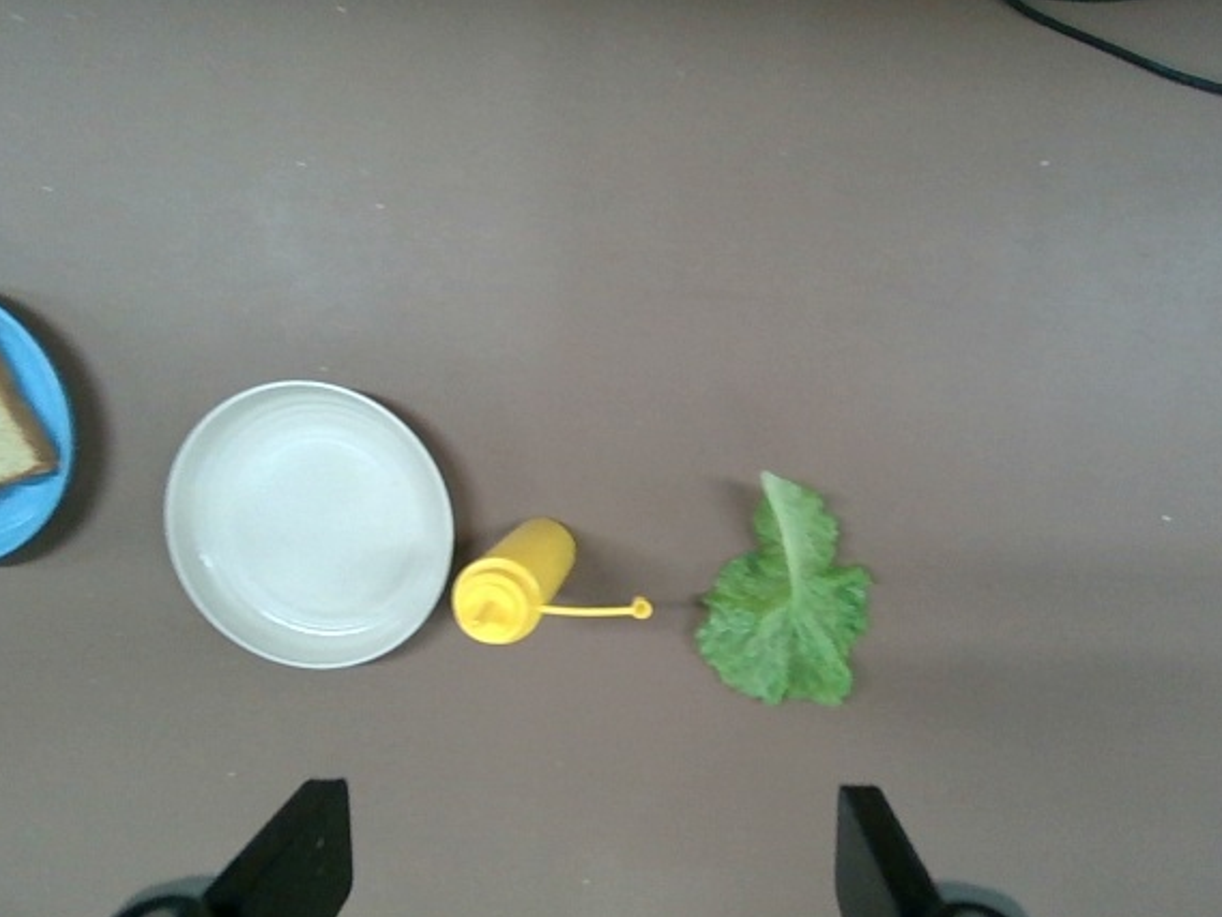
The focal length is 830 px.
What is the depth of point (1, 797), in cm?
62.8
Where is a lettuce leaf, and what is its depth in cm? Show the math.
Location: (787, 617)
Edge pixels: (756, 696), (829, 515)
Span in pixels = √((829 − 756)² + (696 − 515)²) = 195 px
Physical span ≈ 13.8 cm
Depth = focal length × physical span / span in pixels = 830 × 13.8 / 195 = 58.7 cm
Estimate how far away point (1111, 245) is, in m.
0.536
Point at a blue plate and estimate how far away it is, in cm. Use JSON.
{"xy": [9, 518], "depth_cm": 57.6}
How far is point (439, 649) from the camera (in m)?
0.597
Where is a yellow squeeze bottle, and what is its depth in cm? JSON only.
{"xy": [505, 589], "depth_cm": 43.3}
